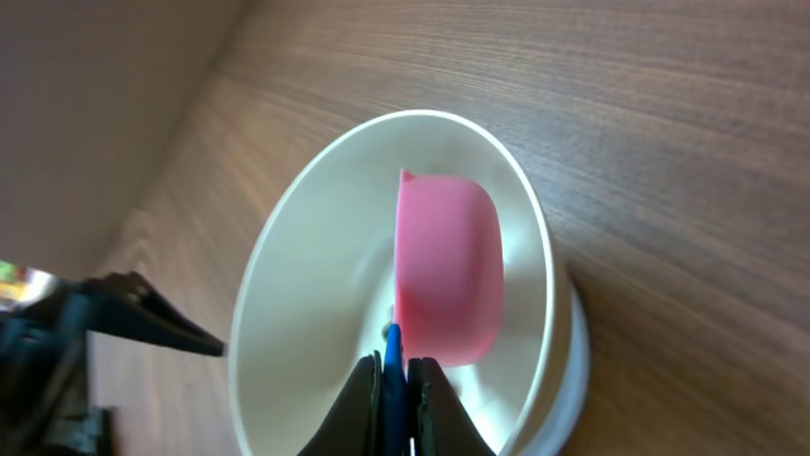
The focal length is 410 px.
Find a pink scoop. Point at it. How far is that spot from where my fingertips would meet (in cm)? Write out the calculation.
Where the fingertips would meet: pixel (399, 377), depth ≈ 9.5 cm
Pink scoop: pixel (448, 261), depth ≈ 12.5 cm
Ahead = object depth - fingertip depth = 12.5 - 9.5 = 3.0 cm
Right of the fingertips ≈ 1.5 cm
Down from the fingertips ≈ -2.4 cm
Straight-line distance = √(ahead² + right² + down²) = √(3.0² + 1.5² + (-2.4)²) = 4.1 cm
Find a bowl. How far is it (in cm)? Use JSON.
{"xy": [317, 293], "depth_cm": 24.2}
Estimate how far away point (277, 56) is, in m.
0.57
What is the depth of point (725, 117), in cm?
19.1
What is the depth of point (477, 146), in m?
0.16
